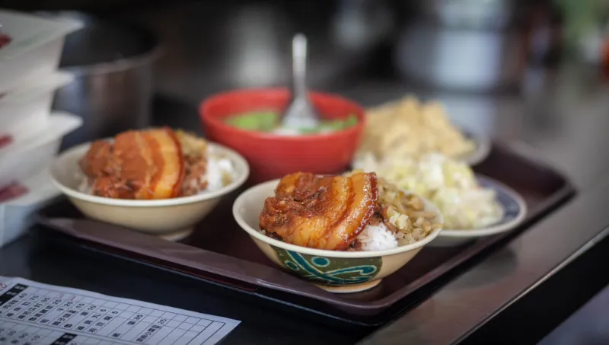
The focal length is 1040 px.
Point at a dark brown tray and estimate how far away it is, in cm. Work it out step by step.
Pixel: (278, 285)
Opposite edges: (46, 228), (572, 194)
Span in the image = √((572 − 46)² + (228 − 194)²) = 527 px
Actual span ≈ 33.5 cm
Depth = focal length × actual span ÷ span in the image = 1040 × 33.5 ÷ 527 = 66.1 cm
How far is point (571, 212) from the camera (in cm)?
76.4
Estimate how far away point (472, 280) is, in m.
0.668
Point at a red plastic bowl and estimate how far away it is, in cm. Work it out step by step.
Pixel: (283, 147)
Opposite edges: (202, 121), (358, 145)
Span in the image = √((358 − 202)² + (145 − 121)²) = 158 px
Actual span ≈ 11.7 cm
Depth = focal length × actual span ÷ span in the image = 1040 × 11.7 ÷ 158 = 77.0 cm
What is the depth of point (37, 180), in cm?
72.5
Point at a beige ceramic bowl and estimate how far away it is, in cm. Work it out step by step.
Pixel: (324, 260)
Opposite edges: (234, 218), (399, 268)
Span in the image = √((399 − 234)² + (268 − 218)²) = 172 px
Actual span ≈ 10.3 cm
Depth = focal length × actual span ÷ span in the image = 1040 × 10.3 ÷ 172 = 62.3 cm
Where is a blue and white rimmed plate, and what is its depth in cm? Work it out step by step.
Pixel: (498, 227)
Opposite edges: (432, 246), (520, 196)
Span in the image = √((520 − 432)² + (246 − 196)²) = 101 px
Actual span ≈ 7.0 cm
Depth = focal length × actual span ÷ span in the image = 1040 × 7.0 ÷ 101 = 72.1 cm
